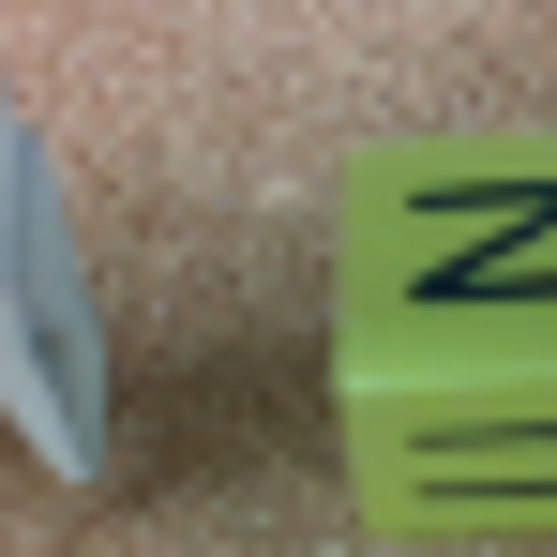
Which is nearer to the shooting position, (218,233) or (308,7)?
(218,233)

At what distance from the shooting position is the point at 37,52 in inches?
9.87

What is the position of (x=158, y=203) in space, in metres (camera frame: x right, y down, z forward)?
(-0.017, -0.011, 0.229)

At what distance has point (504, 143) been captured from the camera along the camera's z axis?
18.3 centimetres

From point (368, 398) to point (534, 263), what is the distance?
2.5 cm

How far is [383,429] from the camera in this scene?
17.8cm

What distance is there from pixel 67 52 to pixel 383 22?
48 mm

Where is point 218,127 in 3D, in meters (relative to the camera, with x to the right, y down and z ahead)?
(-0.009, -0.022, 0.236)

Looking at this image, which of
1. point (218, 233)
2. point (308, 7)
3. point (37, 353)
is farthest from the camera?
point (308, 7)

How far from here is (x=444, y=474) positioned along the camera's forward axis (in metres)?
0.178

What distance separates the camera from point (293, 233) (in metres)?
0.222

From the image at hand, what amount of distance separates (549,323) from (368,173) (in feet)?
0.092

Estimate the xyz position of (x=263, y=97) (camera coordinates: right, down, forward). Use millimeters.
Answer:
(-2, -27, 238)

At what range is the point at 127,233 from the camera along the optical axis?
0.226 m

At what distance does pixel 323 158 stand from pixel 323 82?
1.5cm

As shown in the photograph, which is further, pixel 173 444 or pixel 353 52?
pixel 353 52

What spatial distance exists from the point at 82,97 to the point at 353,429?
0.087m

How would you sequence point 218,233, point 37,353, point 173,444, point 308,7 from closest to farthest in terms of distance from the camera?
1. point 37,353
2. point 173,444
3. point 218,233
4. point 308,7

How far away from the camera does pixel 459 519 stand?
0.611 ft

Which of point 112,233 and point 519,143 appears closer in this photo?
point 519,143

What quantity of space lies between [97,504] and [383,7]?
0.303 ft

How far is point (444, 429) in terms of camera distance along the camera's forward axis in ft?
0.583

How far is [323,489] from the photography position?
7.73 inches
